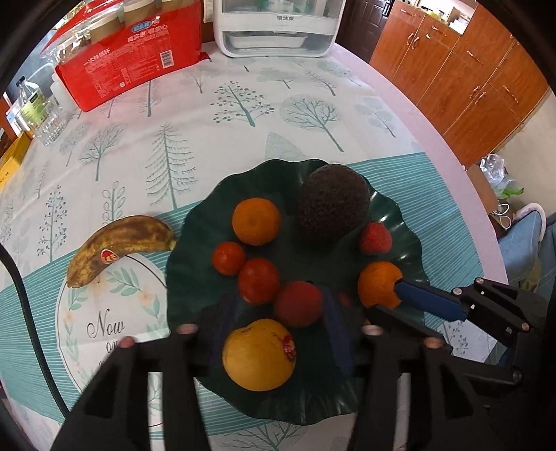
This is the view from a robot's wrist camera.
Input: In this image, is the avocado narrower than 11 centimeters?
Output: Yes.
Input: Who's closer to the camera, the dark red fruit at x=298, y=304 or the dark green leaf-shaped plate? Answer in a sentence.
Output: Comparing the dark red fruit at x=298, y=304 and the dark green leaf-shaped plate, the smaller distance from the camera belongs to the dark red fruit.
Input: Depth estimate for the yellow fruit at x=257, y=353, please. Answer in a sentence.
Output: Along the camera's viewing axis, the yellow fruit at x=257, y=353 is 12.0 centimeters out.
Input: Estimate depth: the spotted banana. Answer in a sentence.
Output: The spotted banana appears at a camera distance of 15.6 centimeters.
